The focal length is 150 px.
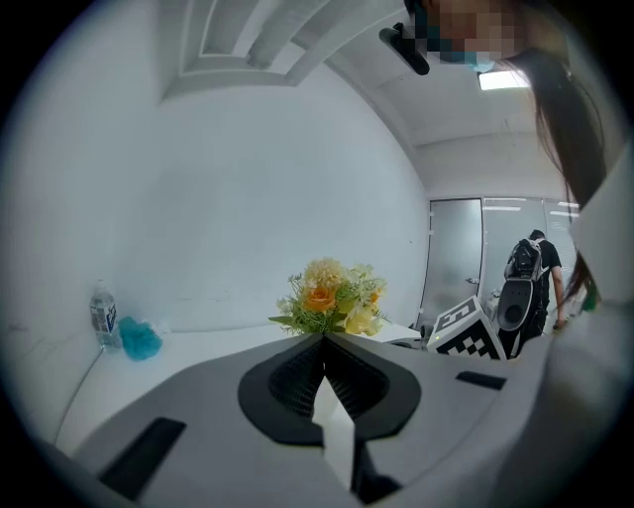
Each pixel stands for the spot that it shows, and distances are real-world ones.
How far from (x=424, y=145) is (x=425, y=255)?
2221mm

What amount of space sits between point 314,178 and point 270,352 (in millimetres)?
748

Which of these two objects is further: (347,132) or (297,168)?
(347,132)

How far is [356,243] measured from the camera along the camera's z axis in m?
0.921

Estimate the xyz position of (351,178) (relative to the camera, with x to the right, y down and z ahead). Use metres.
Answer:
(0.201, -0.477, 0.853)

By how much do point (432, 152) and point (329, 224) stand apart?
3080mm

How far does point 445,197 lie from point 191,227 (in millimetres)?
3151

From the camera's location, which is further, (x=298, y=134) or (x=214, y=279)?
(x=298, y=134)

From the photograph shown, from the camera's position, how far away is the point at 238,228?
496 millimetres

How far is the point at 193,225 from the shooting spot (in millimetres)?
400

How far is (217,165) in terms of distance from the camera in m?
0.420

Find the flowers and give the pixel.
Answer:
(332, 298)

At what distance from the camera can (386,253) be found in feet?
3.949

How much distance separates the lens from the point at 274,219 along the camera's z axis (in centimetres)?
58.1

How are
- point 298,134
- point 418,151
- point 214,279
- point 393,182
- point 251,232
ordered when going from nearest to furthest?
1. point 214,279
2. point 251,232
3. point 298,134
4. point 393,182
5. point 418,151

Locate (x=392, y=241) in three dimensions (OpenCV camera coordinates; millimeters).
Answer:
(670, -123, 1266)

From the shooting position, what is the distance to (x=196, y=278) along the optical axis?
418 mm

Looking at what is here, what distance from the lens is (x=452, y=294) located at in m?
1.894
